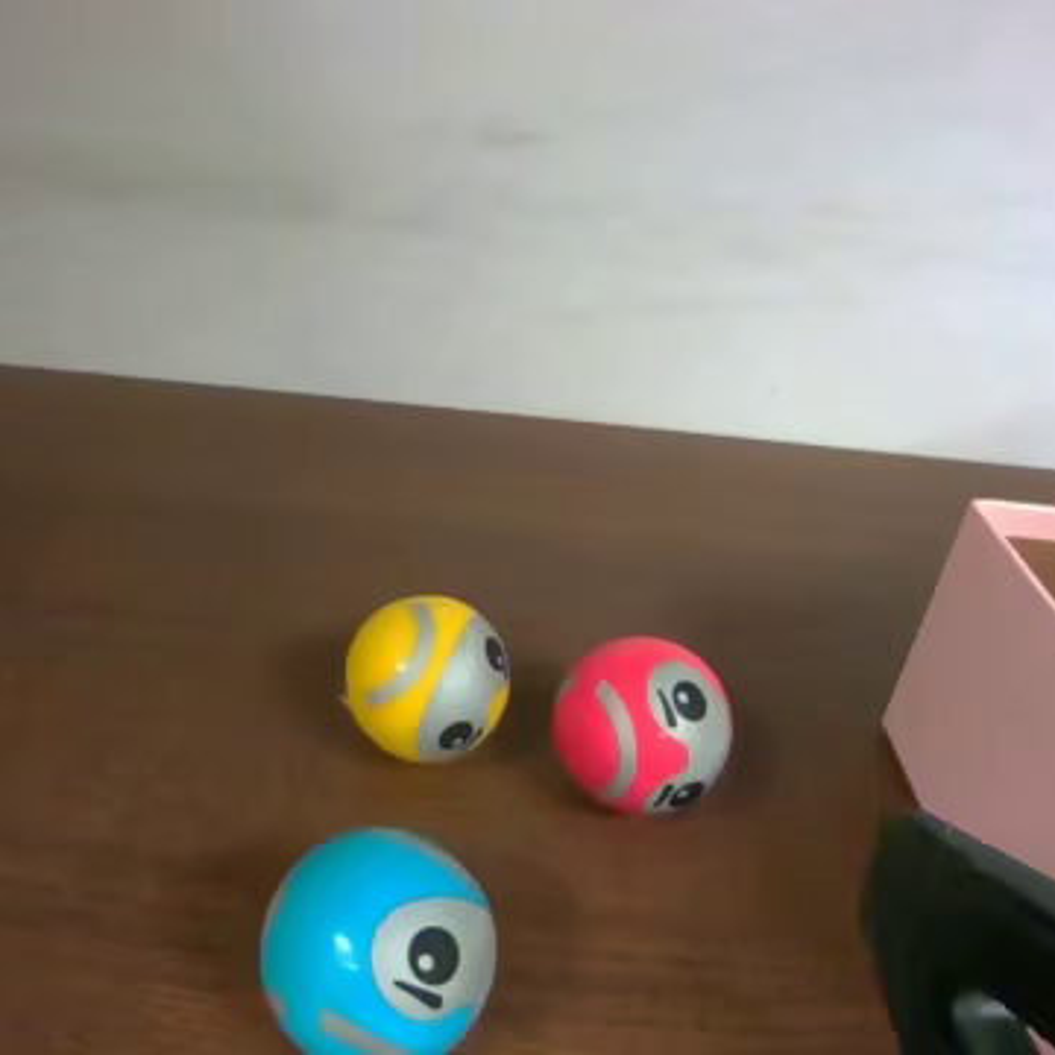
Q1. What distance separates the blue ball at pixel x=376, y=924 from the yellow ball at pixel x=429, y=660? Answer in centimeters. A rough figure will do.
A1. 11 centimeters

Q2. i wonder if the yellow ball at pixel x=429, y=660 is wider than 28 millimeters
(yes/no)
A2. yes

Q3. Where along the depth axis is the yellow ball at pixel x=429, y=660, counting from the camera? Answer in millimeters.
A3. 321 millimeters

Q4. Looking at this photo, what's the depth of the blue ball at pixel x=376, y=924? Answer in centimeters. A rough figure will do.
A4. 22 centimeters

